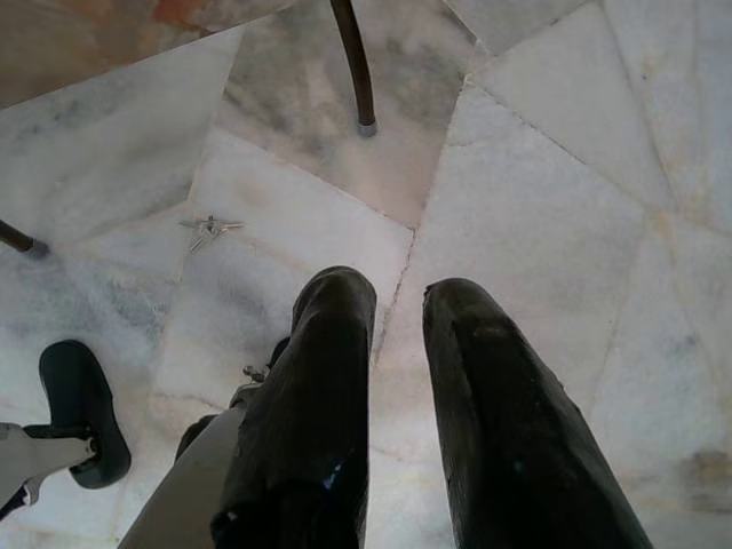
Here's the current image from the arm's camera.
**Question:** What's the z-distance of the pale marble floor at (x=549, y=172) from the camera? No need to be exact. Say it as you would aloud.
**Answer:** Twenty-seven inches

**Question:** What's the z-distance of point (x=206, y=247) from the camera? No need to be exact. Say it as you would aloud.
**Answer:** Twenty-five inches

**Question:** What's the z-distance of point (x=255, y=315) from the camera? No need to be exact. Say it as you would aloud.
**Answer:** Twenty-six inches

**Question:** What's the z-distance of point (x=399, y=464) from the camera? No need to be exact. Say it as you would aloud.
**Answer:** Twenty-six inches

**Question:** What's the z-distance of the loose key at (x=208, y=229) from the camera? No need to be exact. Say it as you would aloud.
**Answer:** Twenty-five inches

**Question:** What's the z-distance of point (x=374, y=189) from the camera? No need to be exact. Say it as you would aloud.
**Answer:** Twenty-six inches

